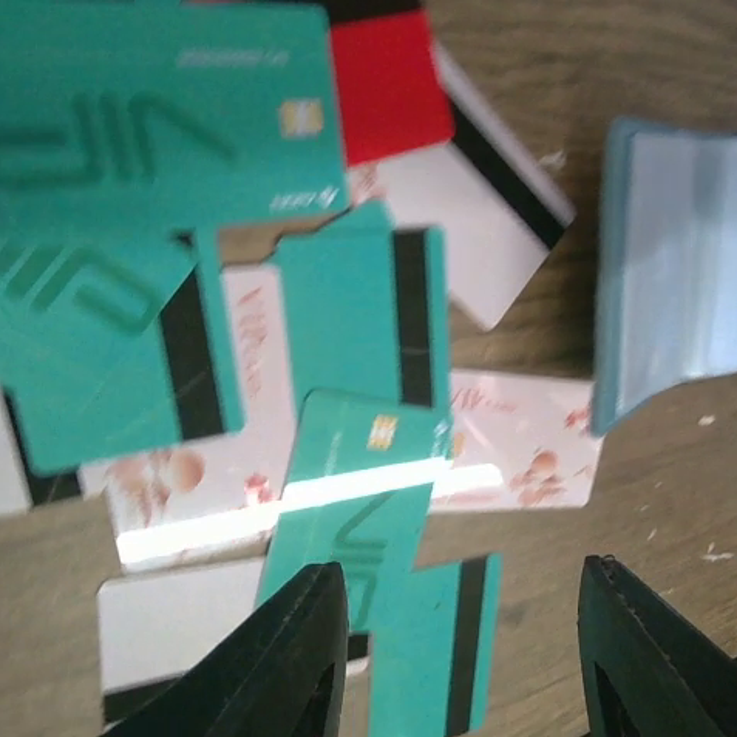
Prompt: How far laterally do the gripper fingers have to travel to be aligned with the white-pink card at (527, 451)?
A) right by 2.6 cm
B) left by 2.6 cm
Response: A

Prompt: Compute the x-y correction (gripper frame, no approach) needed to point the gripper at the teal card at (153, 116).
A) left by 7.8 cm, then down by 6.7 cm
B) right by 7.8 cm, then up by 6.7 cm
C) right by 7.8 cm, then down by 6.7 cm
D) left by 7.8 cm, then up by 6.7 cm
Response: D

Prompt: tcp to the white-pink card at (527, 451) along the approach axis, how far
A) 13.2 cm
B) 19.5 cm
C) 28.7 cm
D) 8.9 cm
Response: A

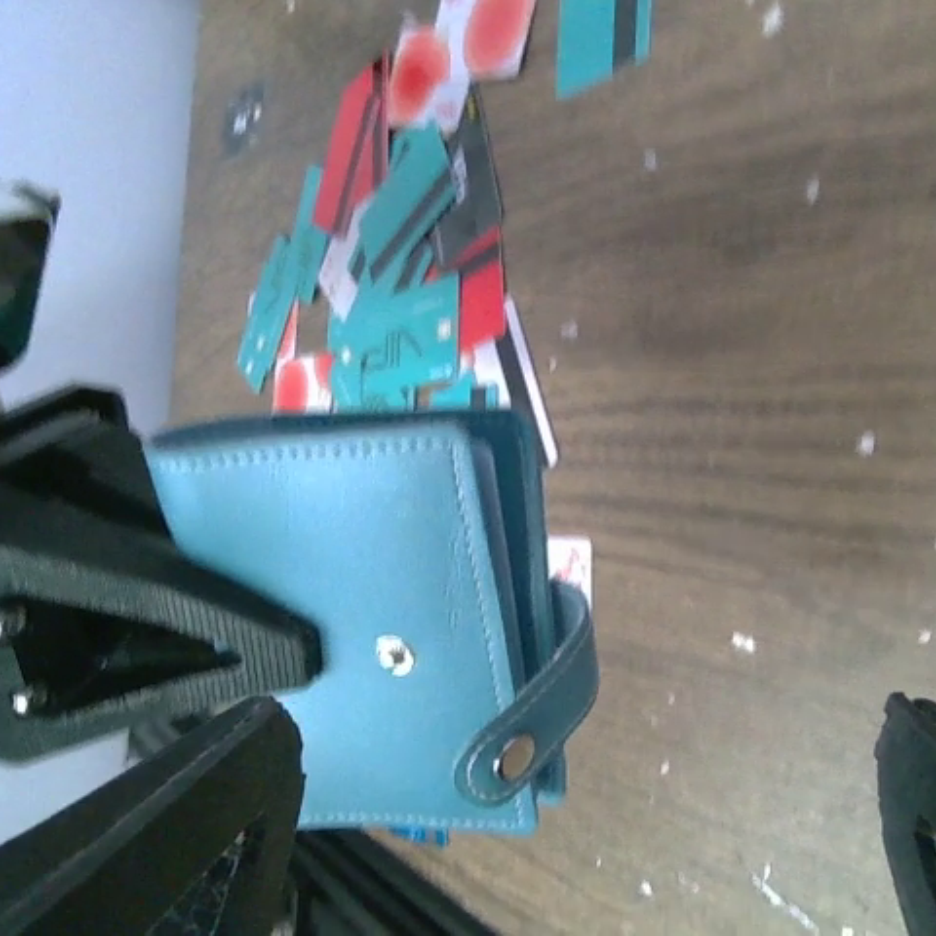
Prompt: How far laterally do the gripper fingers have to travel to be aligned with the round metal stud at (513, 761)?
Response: left by 1.4 cm

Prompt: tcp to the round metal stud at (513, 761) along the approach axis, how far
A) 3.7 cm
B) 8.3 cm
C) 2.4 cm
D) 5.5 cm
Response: A

